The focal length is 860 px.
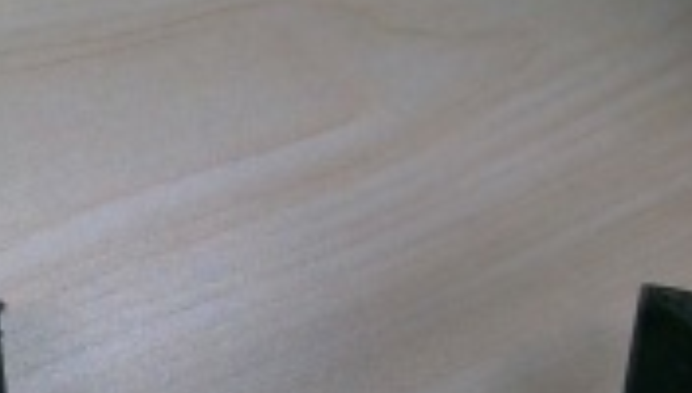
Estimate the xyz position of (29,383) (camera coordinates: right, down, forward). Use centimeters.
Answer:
(-4.0, 2.4, 10.3)

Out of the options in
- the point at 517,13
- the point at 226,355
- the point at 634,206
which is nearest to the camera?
the point at 226,355

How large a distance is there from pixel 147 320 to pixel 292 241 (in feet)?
0.076

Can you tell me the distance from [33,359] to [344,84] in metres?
0.064

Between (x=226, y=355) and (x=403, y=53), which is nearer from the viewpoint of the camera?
(x=226, y=355)

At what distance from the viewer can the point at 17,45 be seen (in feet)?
0.447

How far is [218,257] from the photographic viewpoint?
0.384 feet

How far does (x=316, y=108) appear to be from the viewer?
13.4 centimetres

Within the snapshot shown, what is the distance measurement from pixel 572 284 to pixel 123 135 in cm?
6.8

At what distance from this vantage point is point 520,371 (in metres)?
0.112

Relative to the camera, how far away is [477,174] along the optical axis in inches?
5.12

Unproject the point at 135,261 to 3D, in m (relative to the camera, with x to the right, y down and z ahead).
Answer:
(-0.029, 0.009, 0.115)

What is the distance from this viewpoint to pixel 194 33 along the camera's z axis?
14.1cm

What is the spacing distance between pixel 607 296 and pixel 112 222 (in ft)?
0.227

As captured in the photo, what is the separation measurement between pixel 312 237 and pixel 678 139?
0.059 metres

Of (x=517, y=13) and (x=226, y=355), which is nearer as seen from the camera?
(x=226, y=355)

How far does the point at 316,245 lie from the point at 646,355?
0.155 feet

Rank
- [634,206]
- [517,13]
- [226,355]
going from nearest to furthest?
[226,355] < [634,206] < [517,13]

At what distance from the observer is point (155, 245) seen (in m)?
0.117

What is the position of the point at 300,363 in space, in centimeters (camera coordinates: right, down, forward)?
(-0.6, 2.2, 10.9)

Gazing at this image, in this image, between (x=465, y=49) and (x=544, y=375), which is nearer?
(x=544, y=375)

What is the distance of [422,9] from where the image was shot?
0.149 metres

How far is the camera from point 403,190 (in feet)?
0.417
